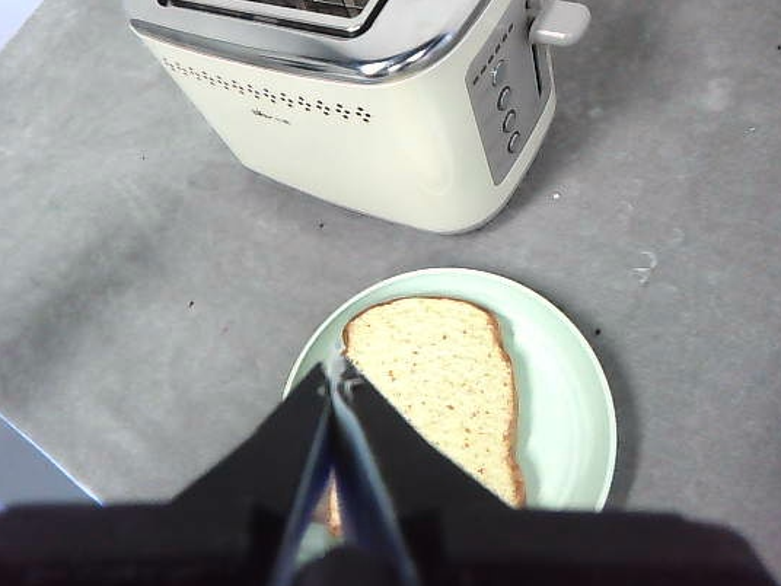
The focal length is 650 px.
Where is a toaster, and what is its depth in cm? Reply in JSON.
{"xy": [379, 85], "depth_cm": 33.2}
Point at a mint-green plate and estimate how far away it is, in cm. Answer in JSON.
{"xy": [567, 436], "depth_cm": 37.7}
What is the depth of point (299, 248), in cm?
51.7
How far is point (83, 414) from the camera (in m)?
0.51
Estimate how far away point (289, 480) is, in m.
0.09
